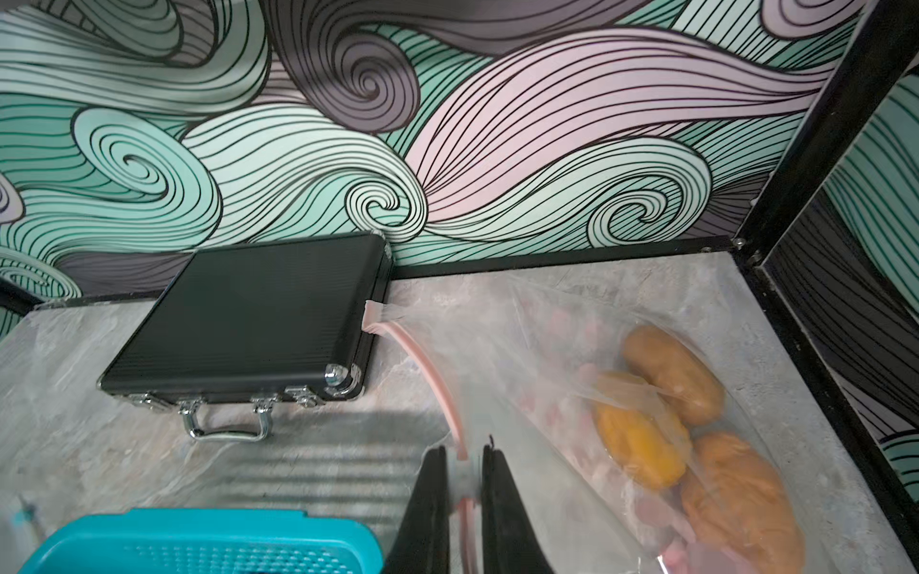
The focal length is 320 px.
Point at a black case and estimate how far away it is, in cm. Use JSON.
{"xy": [248, 318], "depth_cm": 38.2}
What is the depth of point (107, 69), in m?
0.33
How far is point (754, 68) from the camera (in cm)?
29.8
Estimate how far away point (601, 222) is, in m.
0.43
